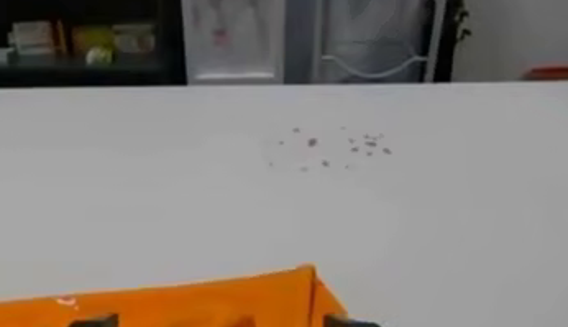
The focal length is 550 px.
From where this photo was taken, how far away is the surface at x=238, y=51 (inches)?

Maybe 64.2 in.

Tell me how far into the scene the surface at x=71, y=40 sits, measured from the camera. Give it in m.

The surface at x=71, y=40 sits about 1.867 m away.

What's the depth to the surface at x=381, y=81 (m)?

It's about 1.736 m away.

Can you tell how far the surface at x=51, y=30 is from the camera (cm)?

Roughly 183.4 cm from the viewpoint.

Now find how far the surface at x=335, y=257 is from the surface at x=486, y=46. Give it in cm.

Around 175.1 cm, point to point.

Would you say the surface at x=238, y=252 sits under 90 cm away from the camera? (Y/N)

Y

